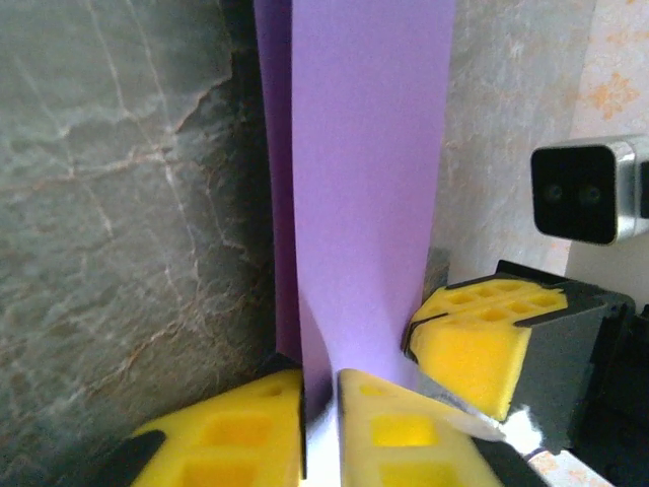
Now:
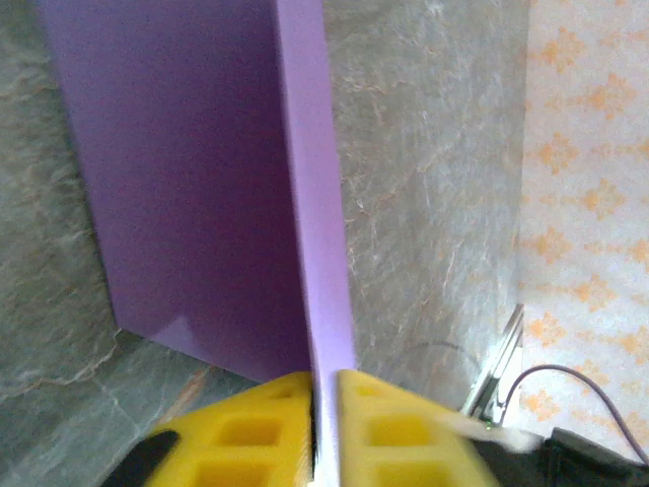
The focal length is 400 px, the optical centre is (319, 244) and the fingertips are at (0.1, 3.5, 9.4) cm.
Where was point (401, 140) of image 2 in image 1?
[465, 200]
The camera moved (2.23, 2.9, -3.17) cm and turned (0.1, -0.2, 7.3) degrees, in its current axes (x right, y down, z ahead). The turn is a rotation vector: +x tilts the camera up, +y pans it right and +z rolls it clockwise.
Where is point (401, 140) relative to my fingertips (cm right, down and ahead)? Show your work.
Same point in image 1: (465, 200)
Lens distortion: small
With the camera's turn undone = (465, 200) rotated by (-0.1, 0.2, -7.3) degrees = (460, 182)
Parallax in x = 460 - 401 = 59 px
Pixels from centre = 460 - 319 = 141 px
Depth = (focal length * move right - pixels from centre * move ahead) / parallax = (400 * 2.23 - 141 * (-3.17)) / 59 = (892 - (-446.97)) / 59 = 1338.97 / 59 = 22.7 cm
Right of the camera = (x - centre x) * depth / focal length = (401 - 319) * 22.7 / 400 = 4.7 cm
Down from the camera = (y - centre y) * depth / focal length = (140 - 244) * 22.7 / 400 = -5.9 cm
Offset = (right, down, depth) - fingertips = (4.7, -5.9, 22.7) - (0.1, 3.5, 9.4) = (4.6, -9.4, 13.3) cm
Would closing now pinch that exact spot? no
